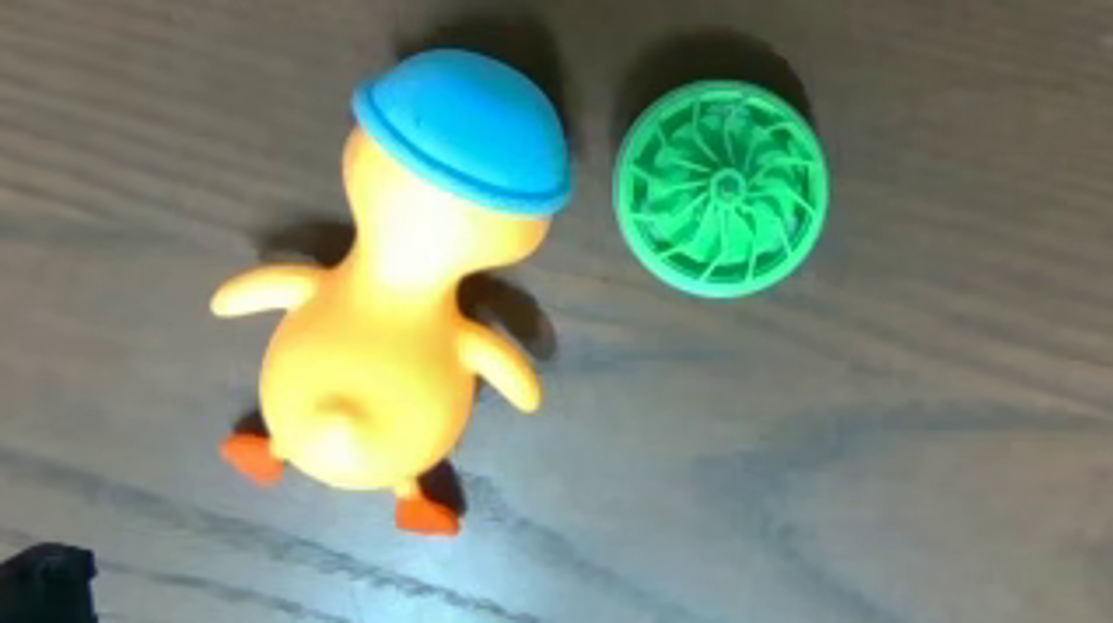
<question>Is the round green ribbed disc closest to the left or right edge of the photo?
A: right
B: left</question>
<answer>A: right</answer>
<question>To tow the round green ribbed disc closer to the centre of the photo, which side of it should the rope be tied to, left or right?
A: left
B: right</question>
<answer>A: left</answer>
